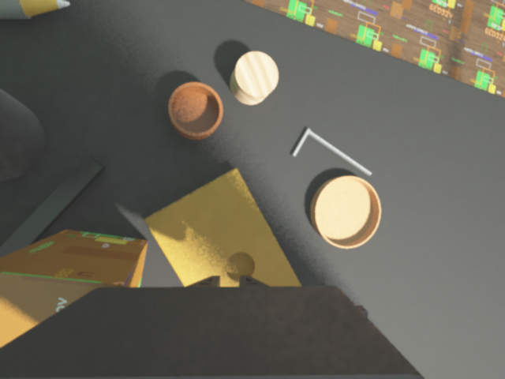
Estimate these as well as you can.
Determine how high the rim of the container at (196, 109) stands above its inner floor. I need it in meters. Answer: 0.013
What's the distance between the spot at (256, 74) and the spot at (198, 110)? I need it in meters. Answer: 0.043
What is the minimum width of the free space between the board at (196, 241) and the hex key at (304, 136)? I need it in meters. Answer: 0.039
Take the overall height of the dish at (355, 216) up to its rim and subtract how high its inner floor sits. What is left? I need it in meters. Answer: 0.007
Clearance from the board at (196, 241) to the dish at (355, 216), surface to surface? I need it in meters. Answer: 0.029
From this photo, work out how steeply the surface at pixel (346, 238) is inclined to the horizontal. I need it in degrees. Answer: 1
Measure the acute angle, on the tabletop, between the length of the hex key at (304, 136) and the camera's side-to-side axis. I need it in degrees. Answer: 31
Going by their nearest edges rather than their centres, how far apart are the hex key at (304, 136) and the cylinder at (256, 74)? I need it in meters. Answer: 0.035
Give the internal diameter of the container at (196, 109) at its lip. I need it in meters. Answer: 0.028
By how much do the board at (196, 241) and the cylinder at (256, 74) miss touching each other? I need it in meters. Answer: 0.044
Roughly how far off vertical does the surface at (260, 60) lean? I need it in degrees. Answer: 90
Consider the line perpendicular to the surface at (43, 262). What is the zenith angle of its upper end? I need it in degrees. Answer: 90
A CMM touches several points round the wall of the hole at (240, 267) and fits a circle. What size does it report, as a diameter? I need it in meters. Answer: 0.019
